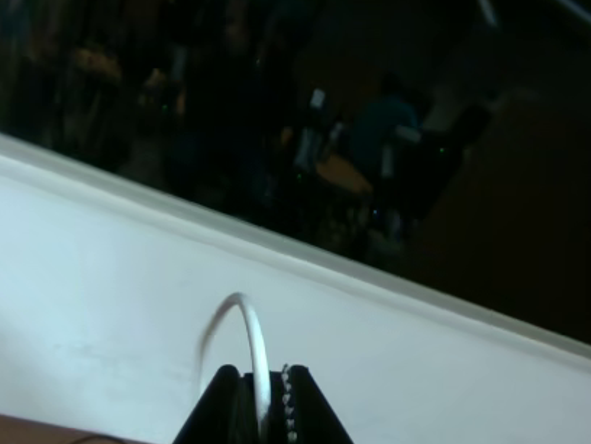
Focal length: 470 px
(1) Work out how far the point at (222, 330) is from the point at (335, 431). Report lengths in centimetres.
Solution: 59.0 centimeters
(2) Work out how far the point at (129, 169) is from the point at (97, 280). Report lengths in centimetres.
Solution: 15.2 centimeters
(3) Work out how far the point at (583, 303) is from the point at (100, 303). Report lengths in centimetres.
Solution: 84.0 centimeters
